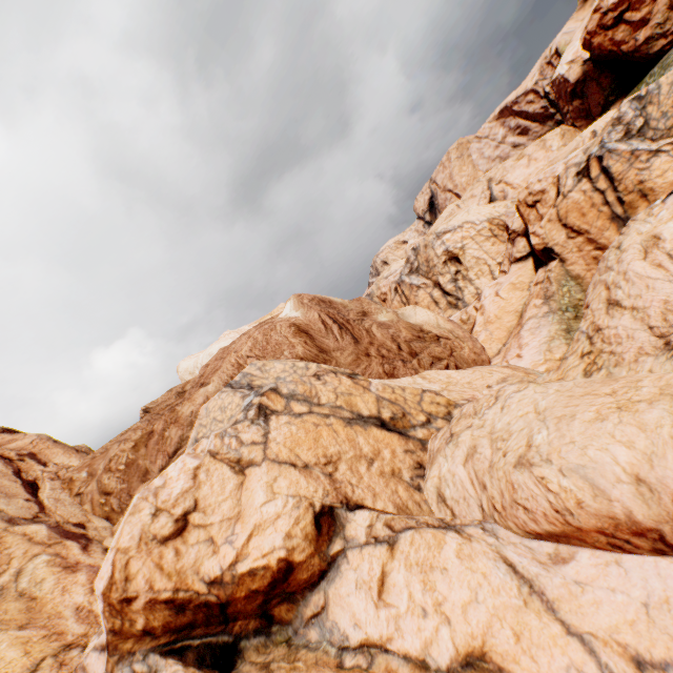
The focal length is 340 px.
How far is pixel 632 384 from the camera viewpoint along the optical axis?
18.6 ft

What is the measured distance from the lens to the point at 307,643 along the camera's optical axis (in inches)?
252

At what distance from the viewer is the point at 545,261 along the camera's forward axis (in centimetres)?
2427

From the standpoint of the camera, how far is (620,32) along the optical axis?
148 feet

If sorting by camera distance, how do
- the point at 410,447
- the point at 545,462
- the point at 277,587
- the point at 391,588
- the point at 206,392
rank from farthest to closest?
the point at 206,392, the point at 410,447, the point at 277,587, the point at 391,588, the point at 545,462

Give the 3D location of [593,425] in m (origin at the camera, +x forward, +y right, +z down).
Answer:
(5.46, 4.17, 1.44)

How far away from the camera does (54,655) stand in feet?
23.9

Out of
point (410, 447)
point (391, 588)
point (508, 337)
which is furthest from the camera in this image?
point (508, 337)

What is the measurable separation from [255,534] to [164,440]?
930cm

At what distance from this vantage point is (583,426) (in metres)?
5.59

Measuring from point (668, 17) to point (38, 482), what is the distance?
7324cm

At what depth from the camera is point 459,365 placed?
20375mm

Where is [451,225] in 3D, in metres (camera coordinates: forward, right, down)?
(41.00, 14.03, -13.52)

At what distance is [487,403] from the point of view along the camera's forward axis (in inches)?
333

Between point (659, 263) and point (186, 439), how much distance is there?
621 inches

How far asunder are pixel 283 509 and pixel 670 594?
6.13m

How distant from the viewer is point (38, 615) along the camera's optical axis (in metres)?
8.02

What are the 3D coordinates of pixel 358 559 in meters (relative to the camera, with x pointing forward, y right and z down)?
(6.59, 0.42, 4.37)

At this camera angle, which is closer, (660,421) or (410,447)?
(660,421)

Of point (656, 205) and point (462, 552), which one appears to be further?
point (656, 205)

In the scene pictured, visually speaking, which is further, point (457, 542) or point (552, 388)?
point (552, 388)

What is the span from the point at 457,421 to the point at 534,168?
53.9m

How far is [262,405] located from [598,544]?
25.3 feet
